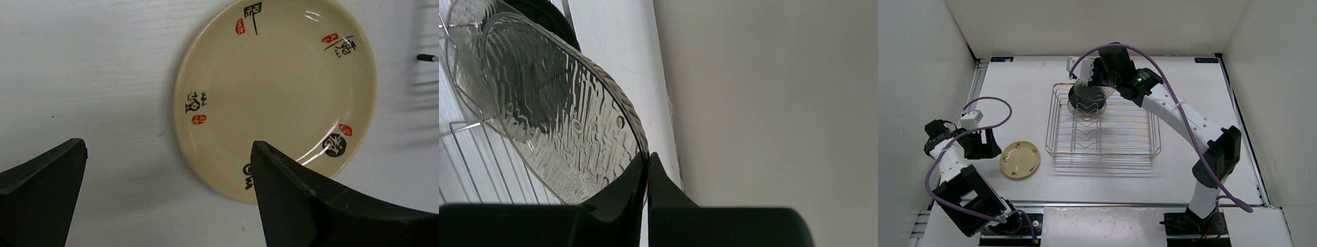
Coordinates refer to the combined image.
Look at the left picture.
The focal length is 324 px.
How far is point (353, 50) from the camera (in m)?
0.229
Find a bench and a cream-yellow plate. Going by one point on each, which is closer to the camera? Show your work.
Bench: pixel (43, 10), depth ~ 19.4 cm
Cream-yellow plate: pixel (274, 93), depth ~ 23.3 cm
Comparison: 19.4 < 23.3
Answer: bench
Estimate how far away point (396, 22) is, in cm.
24.7
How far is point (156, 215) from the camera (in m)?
0.240
